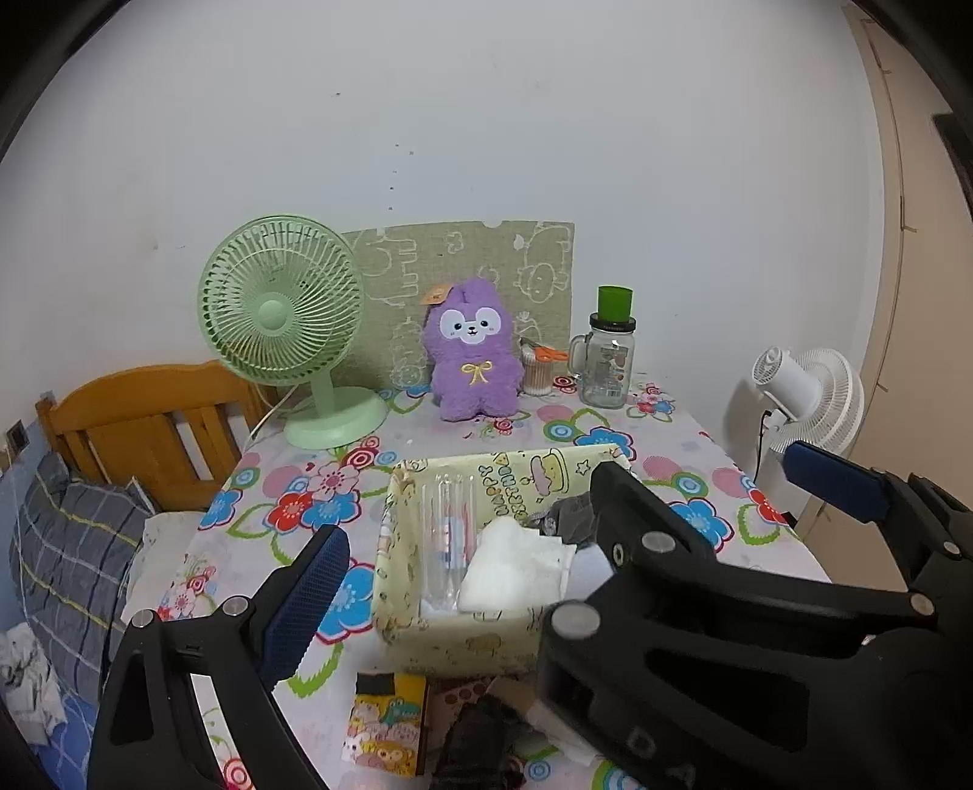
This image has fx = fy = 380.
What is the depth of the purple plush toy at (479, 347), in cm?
57.0
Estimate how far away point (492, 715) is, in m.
0.18
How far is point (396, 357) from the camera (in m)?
0.64
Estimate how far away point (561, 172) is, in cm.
50.9
